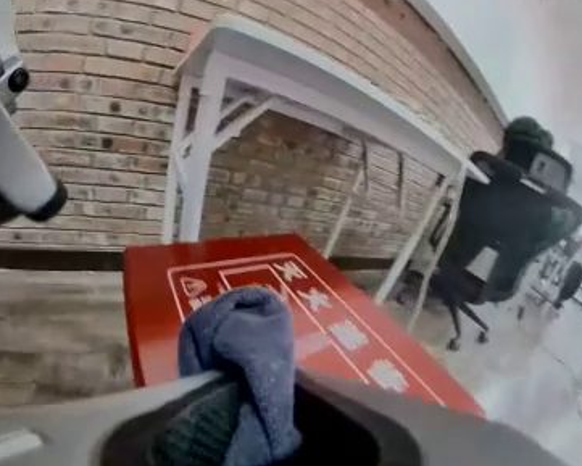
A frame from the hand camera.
Which lies at a shorter distance from the camera: the spot at pixel (389, 166) or the spot at pixel (136, 74)?
Answer: the spot at pixel (136, 74)
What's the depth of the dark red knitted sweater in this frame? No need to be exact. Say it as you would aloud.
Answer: dark red knitted sweater not found
how far away is the cloth from the camera in this shot
No need to be exact. Say it as you would aloud.
Answer: nine centimetres
Relative to the camera, is the spot at pixel (450, 121) farther off than the spot at pixel (152, 263)? True or false?
Answer: true
